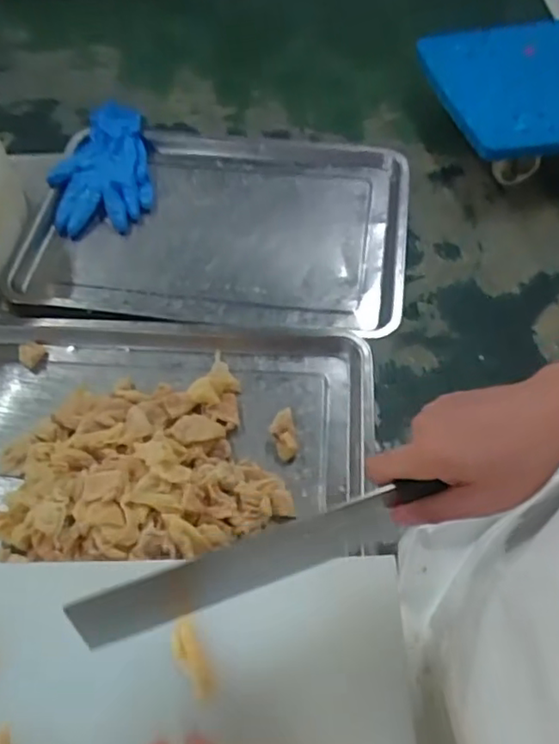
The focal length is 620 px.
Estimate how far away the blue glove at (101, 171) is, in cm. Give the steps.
Opposite edges: (121, 104), (121, 234)
Real size ≈ 18.8 cm
Apparent size = 234 - 104 = 130 px
Distance = focal length × real size / apparent size = 620 × 18.8 / 130 = 89.7 cm
